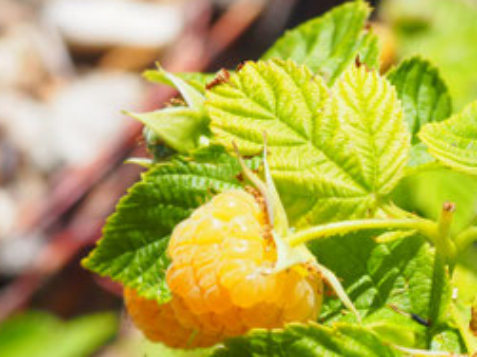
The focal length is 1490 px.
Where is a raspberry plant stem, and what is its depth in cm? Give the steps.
Location: (362, 226)
Edges: (289, 236), (432, 223)
Size in pixels = √((432 - 289)² + (236 - 223)²) = 144 px
True size ≈ 1.8 cm
Depth = focal length · true size / size in pixels = 1490 · 1.8 / 144 = 18.6 cm
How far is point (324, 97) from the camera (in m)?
0.192
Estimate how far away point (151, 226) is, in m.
0.196
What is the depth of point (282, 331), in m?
0.176
